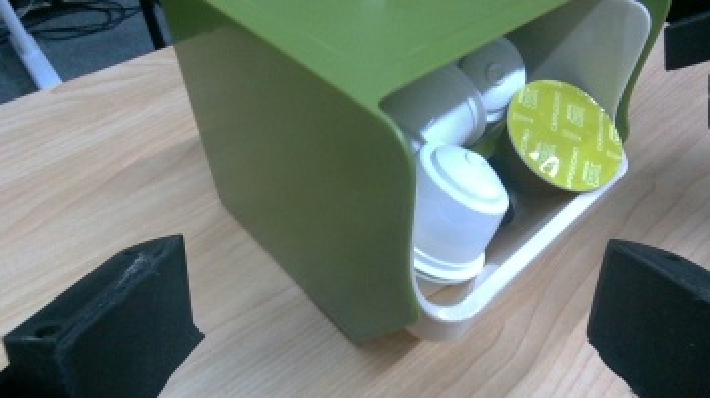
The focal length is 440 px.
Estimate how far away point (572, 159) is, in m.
0.178
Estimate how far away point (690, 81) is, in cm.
34.6
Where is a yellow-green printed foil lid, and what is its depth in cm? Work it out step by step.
Pixel: (566, 135)
Edges: (519, 91), (608, 179)
Apparent size = √((608 - 519)² + (179 - 91)²) = 125 px
Physical size ≈ 5.2 cm
Depth = focal length · physical size / apparent size = 440 · 5.2 / 125 = 18.3 cm
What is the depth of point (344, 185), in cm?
13.0
